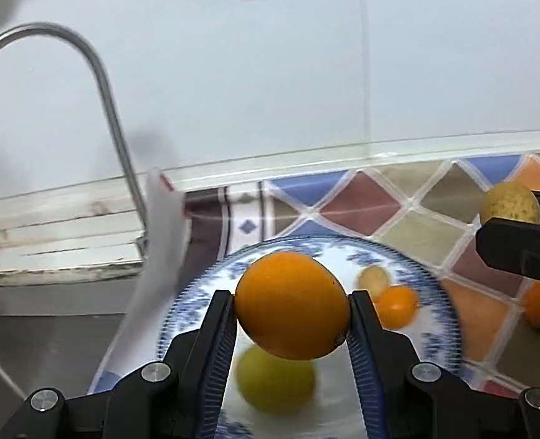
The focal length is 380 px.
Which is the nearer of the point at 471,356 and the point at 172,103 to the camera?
the point at 471,356

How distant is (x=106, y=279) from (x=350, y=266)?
9.90 inches

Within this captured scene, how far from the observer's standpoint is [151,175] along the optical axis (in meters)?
0.34

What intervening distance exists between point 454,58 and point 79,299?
0.47 m

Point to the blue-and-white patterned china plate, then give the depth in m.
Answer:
(426, 310), 0.265 m

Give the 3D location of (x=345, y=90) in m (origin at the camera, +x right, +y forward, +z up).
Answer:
(0.075, 0.363, 0.128)

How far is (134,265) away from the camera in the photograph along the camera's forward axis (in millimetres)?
384

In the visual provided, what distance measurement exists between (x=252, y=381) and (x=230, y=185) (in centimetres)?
22.2

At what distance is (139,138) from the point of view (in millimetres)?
380

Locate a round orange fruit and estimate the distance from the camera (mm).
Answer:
(292, 305), 105 mm

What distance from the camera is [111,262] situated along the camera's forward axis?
386 mm

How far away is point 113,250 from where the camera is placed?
40.0 centimetres

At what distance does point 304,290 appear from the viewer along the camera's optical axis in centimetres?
10.6

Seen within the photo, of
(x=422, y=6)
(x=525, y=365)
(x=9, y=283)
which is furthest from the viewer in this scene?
(x=9, y=283)

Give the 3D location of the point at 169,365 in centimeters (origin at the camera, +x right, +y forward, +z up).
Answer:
(-2.4, 8.3, -3.4)

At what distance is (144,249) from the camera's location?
301mm

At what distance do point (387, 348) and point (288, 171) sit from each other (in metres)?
0.31

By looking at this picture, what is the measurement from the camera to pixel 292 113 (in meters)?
0.38

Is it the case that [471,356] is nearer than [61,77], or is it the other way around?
[471,356]
